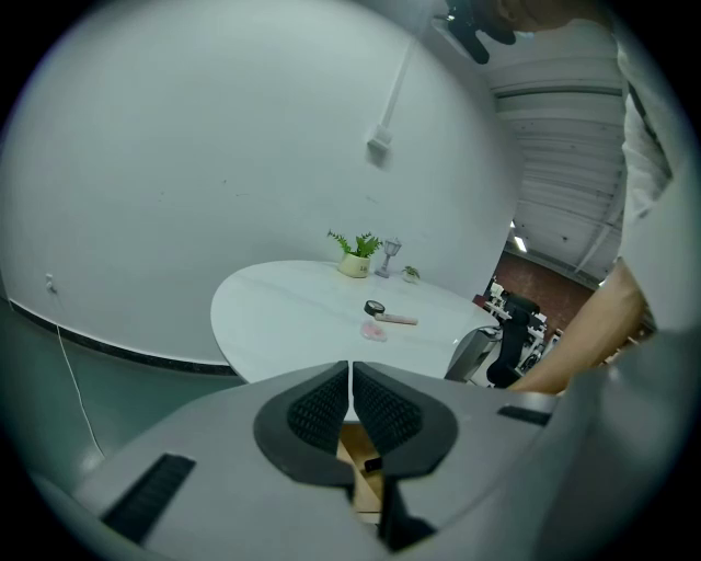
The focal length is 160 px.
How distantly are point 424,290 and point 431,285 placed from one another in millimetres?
230

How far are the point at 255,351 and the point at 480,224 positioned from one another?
65.86 inches

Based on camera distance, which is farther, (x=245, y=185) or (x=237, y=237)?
(x=237, y=237)

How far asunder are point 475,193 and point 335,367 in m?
1.501

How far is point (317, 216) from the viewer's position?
0.643m

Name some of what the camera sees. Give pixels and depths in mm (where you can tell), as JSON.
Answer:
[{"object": "potted plant", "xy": [354, 253], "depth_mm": 636}, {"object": "glass", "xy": [391, 255]}, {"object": "round white table", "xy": [295, 319], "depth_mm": 278}]

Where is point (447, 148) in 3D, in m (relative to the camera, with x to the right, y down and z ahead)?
(0.570, -0.795, 0.749)

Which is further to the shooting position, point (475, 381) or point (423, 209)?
point (475, 381)

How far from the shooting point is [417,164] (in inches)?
28.61

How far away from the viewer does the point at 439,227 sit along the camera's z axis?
0.963 metres

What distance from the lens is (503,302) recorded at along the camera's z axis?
3.157 m

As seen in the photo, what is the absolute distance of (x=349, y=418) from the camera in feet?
0.492

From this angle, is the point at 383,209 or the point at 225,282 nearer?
the point at 225,282

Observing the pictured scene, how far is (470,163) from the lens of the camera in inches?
34.20

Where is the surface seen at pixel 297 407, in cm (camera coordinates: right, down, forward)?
(-2.2, 5.2, 5.6)

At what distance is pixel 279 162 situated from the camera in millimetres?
501

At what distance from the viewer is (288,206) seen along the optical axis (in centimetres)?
58.1

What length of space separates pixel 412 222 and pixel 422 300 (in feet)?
1.555
